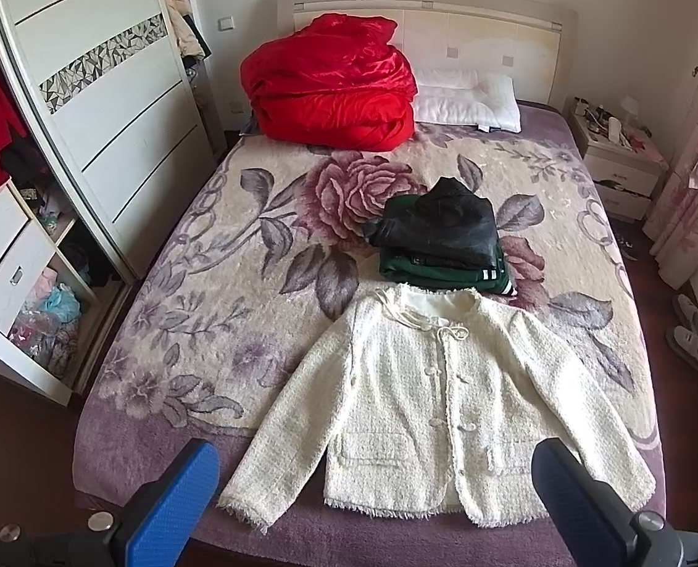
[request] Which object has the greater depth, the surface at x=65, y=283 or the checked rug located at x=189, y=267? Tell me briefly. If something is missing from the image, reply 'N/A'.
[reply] N/A
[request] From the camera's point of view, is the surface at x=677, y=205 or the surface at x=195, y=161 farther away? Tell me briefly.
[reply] Farther: the surface at x=195, y=161
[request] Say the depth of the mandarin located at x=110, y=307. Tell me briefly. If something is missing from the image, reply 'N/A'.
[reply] N/A
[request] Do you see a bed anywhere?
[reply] yes
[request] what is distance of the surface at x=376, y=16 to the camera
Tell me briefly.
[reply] Estimated at 1.62m.
